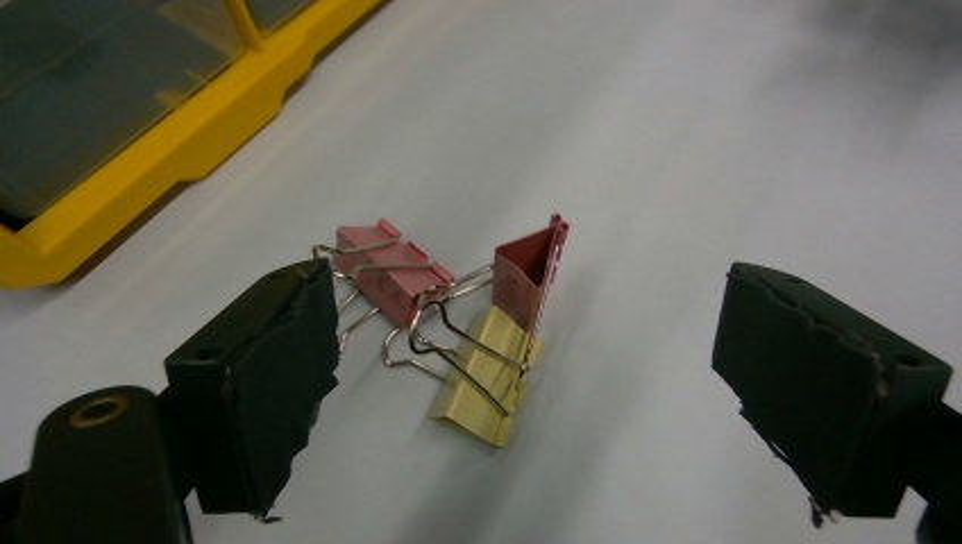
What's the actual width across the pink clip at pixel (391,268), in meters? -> 0.028
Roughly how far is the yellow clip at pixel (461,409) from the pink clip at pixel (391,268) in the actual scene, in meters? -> 0.057
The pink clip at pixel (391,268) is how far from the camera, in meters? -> 0.181
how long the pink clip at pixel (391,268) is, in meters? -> 0.041
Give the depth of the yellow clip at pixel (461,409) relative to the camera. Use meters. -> 0.160
